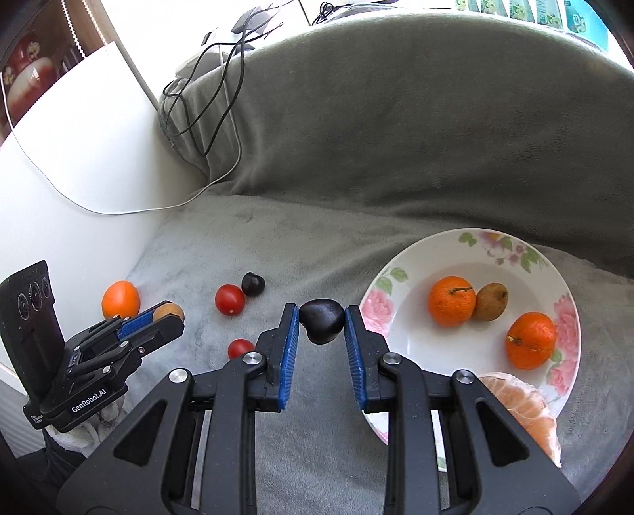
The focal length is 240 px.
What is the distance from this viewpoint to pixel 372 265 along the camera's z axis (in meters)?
0.218

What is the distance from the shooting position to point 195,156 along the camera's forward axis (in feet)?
1.266

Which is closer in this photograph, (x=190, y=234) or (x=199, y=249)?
(x=199, y=249)

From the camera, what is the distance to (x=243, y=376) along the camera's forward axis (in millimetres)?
69

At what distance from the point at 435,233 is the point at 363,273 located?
0.082 meters

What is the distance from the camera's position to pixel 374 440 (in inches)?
5.22

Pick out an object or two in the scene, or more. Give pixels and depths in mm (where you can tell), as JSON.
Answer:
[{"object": "smaller red tomato", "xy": [239, 348]}, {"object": "white wall", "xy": [79, 178]}, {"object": "grey cushion", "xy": [396, 119], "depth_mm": 184}, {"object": "whole orange", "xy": [121, 300], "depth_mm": 271}, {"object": "floral plate", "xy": [400, 300], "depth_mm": 174}, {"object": "small brownish fruit", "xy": [491, 302], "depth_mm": 139}]

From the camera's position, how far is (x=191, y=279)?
293mm

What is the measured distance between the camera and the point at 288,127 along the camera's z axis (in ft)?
0.812

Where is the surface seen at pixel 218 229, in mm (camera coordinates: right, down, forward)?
(-146, -31, 334)

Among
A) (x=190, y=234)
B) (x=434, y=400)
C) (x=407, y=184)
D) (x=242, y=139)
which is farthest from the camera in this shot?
(x=190, y=234)

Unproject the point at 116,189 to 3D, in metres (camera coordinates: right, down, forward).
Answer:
(-0.364, -0.109, 0.319)

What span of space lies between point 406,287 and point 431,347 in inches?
2.01

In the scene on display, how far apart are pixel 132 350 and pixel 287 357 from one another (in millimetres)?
121

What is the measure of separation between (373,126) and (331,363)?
210mm

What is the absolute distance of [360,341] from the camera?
91 mm

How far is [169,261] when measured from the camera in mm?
335
